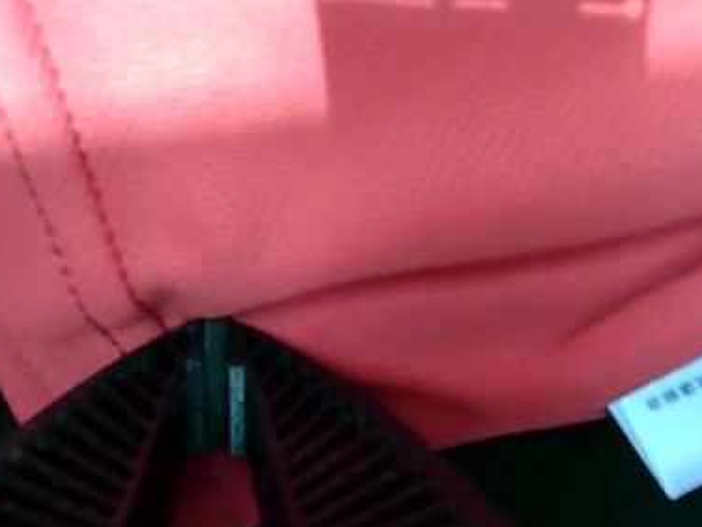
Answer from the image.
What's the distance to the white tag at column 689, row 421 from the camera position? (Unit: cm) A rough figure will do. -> 14
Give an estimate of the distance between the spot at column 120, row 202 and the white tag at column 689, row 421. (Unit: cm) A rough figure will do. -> 9
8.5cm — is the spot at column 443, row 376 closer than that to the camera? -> No.
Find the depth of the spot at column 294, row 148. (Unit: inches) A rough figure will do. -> 4
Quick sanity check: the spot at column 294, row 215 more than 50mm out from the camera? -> Yes.
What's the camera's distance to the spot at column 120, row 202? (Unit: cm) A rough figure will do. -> 10
